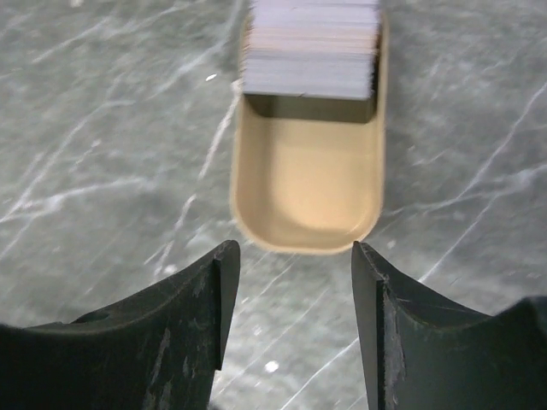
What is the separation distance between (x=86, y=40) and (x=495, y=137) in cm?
35.7

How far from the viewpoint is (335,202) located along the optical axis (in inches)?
11.10

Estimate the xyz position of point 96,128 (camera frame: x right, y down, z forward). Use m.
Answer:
(-0.153, -0.066, 0.336)

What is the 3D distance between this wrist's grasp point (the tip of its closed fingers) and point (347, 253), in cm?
14.2

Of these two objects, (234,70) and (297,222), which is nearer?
(297,222)

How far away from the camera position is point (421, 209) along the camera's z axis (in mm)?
272

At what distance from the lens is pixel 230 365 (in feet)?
0.965

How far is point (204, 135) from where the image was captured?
314 mm

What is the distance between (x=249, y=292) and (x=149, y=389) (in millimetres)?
228

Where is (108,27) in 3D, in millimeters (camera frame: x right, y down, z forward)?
(-145, -158, 342)

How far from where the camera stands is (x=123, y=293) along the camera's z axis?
12.52 inches

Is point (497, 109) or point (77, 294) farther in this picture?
point (77, 294)

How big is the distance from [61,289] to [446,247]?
317 mm

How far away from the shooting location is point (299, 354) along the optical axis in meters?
0.283

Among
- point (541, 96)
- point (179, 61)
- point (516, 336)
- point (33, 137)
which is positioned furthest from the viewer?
point (33, 137)

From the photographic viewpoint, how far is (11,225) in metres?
0.346

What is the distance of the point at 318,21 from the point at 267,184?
0.121 m

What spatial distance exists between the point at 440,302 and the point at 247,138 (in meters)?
0.215

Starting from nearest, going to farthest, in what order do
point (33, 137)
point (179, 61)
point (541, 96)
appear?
point (541, 96), point (179, 61), point (33, 137)

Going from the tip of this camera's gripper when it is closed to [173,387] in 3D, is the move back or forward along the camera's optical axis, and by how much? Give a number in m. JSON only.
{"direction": "back", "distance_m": 0.069}

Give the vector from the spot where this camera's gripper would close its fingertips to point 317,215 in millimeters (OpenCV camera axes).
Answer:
(25, -10, 135)

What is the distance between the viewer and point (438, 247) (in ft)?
0.877

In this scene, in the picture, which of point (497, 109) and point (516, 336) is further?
point (497, 109)

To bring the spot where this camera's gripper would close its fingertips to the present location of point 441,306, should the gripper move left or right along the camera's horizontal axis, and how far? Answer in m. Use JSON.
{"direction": "right", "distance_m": 0.027}

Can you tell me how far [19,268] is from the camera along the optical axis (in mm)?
341

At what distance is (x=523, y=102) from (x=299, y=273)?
21.5 cm

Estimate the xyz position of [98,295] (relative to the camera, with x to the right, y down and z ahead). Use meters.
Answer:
(-0.144, 0.075, 0.323)
